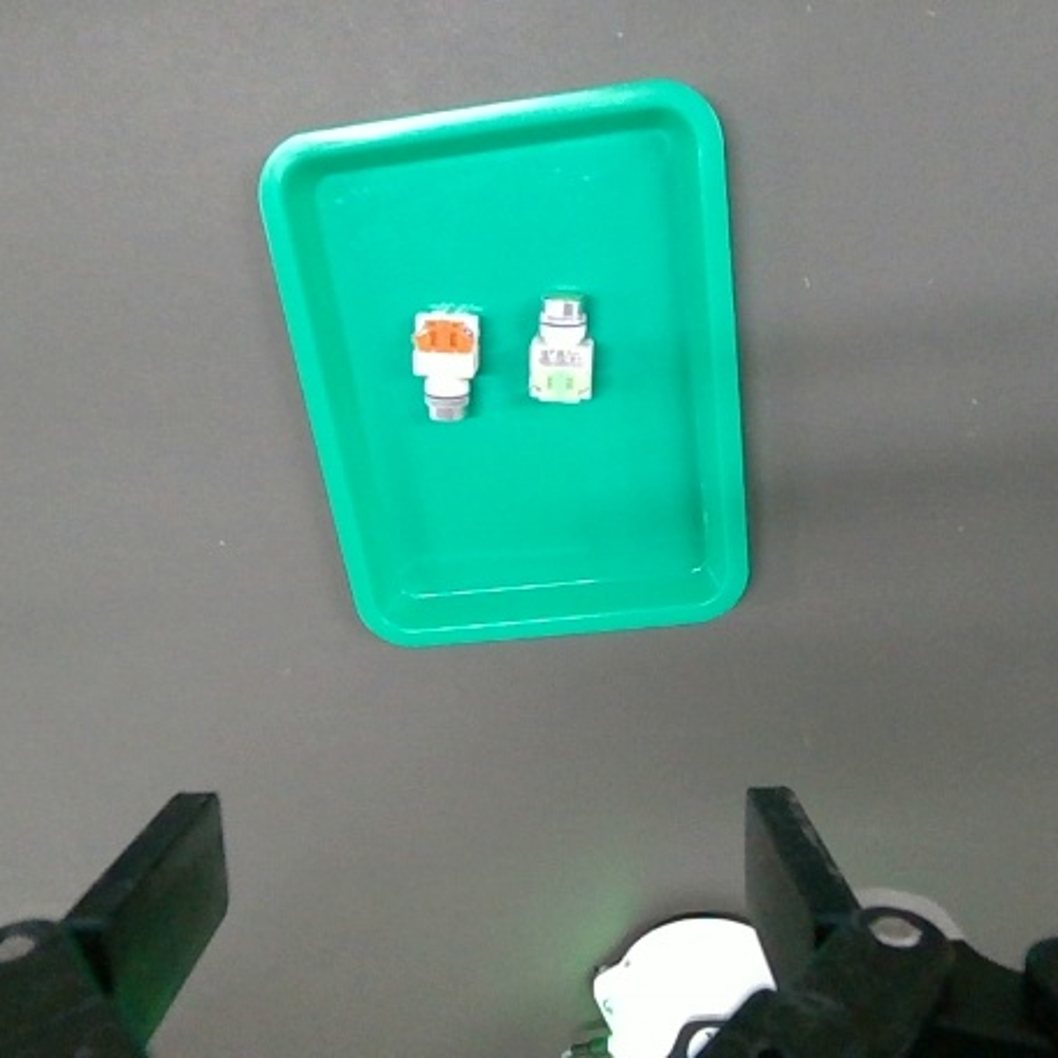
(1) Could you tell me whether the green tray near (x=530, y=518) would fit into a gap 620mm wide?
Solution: Yes.
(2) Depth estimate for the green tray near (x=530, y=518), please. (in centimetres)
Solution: Looks like 60.9cm.
